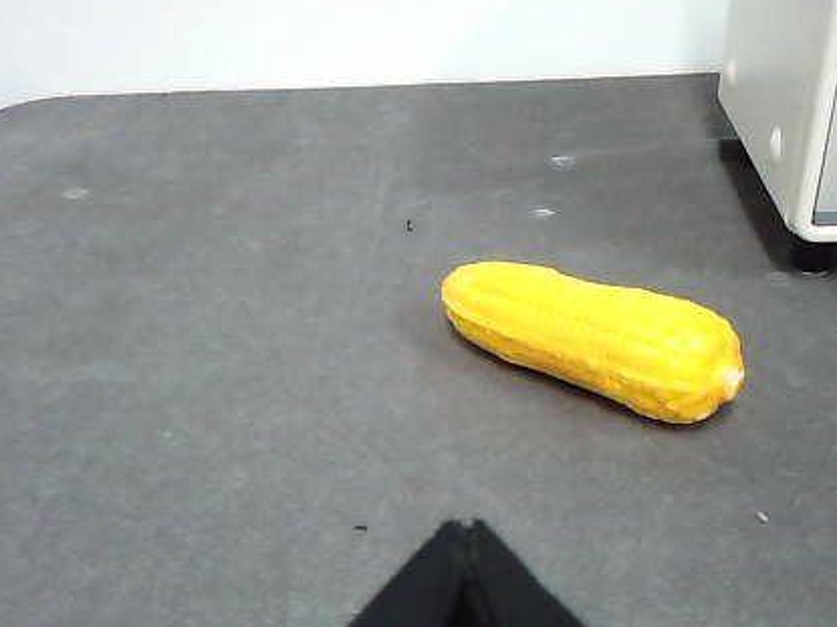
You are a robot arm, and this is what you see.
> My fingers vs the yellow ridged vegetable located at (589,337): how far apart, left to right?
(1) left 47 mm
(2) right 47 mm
2
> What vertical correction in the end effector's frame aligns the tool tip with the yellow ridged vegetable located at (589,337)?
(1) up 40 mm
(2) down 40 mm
2
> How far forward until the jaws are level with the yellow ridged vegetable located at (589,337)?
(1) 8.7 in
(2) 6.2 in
1
